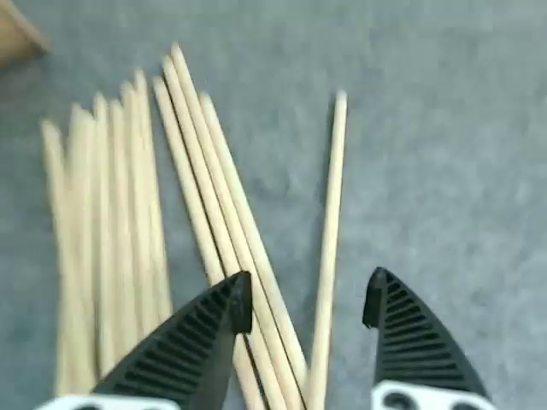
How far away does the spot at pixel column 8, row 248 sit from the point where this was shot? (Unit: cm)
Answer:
15 cm
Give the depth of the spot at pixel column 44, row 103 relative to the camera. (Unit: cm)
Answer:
17 cm
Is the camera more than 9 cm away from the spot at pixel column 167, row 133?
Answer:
yes
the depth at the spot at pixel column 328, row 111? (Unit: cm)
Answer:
18 cm
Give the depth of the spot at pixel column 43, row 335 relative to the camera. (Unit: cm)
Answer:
14 cm
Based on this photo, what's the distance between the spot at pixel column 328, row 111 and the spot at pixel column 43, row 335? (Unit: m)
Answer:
0.15 m
